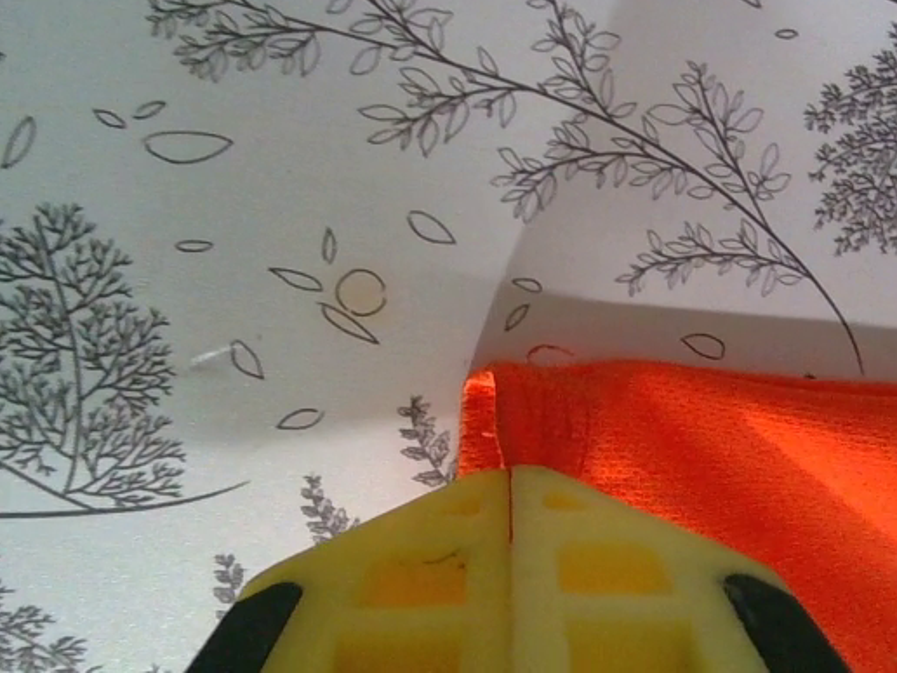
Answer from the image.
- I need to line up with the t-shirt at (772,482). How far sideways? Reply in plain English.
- The side-to-side move that centers the gripper on the t-shirt at (772,482) is 4.6 cm right.
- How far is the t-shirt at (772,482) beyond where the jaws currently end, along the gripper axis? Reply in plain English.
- To be level with the t-shirt at (772,482), the gripper must still advance 2.0 cm.
